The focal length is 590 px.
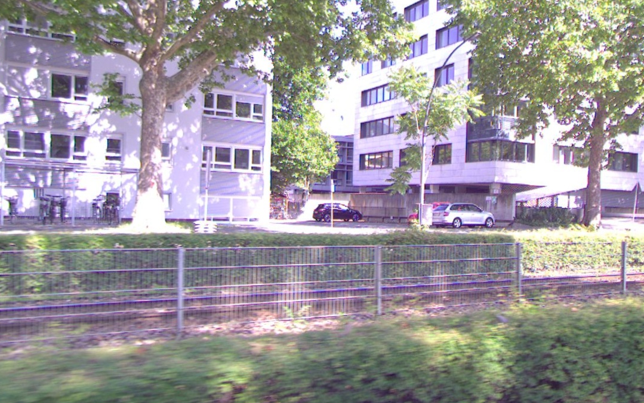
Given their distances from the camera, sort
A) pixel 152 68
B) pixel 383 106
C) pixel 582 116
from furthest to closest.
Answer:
1. pixel 383 106
2. pixel 582 116
3. pixel 152 68

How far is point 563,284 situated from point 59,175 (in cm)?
2279

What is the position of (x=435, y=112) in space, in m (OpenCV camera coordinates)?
(5.40, -4.08, 27.84)

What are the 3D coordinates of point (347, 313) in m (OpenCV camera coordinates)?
(0.30, 1.29, 7.05)

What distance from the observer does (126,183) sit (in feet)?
103

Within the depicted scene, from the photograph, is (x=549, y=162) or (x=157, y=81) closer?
(x=157, y=81)

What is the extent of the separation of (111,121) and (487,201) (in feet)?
75.6

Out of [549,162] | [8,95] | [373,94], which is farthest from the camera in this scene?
[373,94]

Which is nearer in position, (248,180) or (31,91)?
(31,91)

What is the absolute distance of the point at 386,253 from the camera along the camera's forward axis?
37.5 ft

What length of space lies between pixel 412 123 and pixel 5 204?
18.1m

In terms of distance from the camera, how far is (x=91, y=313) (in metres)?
7.18

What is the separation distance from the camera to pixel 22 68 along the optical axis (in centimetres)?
2919

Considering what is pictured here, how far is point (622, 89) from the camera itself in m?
27.2

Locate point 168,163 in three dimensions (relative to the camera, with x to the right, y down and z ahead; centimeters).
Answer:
(-838, -198, 3242)

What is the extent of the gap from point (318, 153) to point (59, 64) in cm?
2322

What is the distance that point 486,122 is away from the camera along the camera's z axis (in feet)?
150

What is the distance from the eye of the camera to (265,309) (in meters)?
7.38

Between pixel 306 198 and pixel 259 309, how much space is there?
148 feet

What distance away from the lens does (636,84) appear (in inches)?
1011

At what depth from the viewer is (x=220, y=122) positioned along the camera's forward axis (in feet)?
111

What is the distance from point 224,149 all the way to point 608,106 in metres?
22.6

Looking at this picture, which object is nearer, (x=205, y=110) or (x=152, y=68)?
(x=152, y=68)
